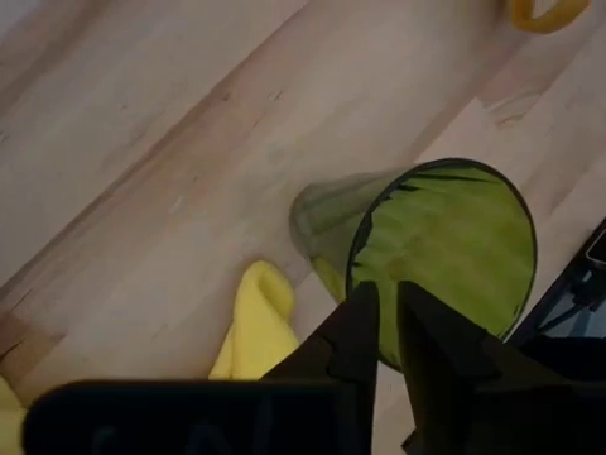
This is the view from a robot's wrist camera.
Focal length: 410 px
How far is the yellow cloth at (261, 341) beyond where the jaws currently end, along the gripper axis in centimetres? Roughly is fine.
14
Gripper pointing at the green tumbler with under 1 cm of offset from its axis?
no
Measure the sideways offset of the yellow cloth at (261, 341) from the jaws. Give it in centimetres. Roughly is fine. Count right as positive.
-7
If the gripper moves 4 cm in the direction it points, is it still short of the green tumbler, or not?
yes
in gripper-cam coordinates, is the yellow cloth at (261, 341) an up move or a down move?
down
